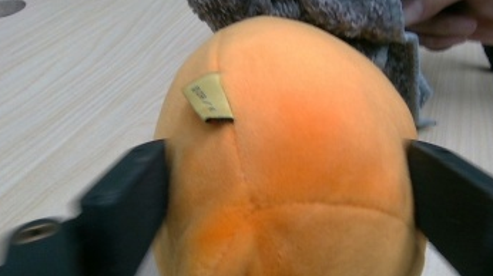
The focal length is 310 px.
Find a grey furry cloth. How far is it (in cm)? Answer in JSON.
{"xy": [351, 4], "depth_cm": 14.1}
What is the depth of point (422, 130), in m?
0.231
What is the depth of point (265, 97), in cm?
8.0
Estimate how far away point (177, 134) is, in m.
0.091
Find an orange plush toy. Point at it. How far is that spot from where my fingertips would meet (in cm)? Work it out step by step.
Where the fingertips would meet: pixel (286, 154), depth ≈ 11.2 cm
Orange plush toy: pixel (288, 232), depth ≈ 7.5 cm
Ahead = object depth - fingertip depth = 7.5 - 11.2 = -3.7 cm
Right of the fingertips ≈ -0.3 cm
Down from the fingertips ≈ 1.7 cm
Distance = sqrt(ahead^2 + right^2 + down^2) = sqrt((-3.7)^2 + (-0.3)^2 + 1.7^2) = 4.1 cm
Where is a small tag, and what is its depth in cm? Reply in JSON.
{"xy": [204, 91], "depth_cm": 8.4}
